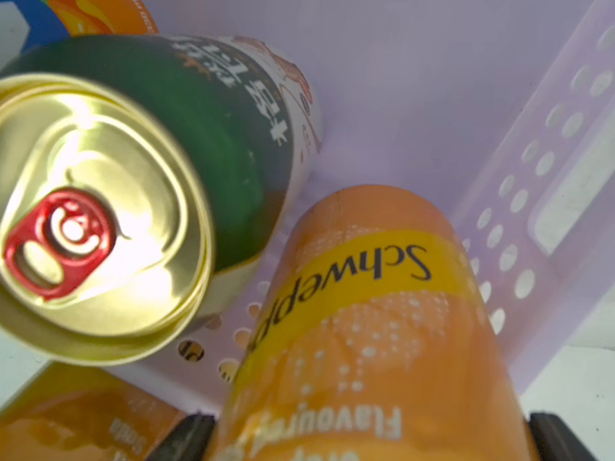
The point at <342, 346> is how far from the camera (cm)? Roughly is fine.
7 centimetres
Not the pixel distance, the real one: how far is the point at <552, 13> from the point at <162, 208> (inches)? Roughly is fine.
6 inches
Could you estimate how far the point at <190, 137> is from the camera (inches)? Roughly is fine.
3 inches
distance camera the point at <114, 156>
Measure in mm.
84 millimetres
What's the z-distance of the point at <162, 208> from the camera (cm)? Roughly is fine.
9 centimetres
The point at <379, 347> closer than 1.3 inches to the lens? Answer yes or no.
no
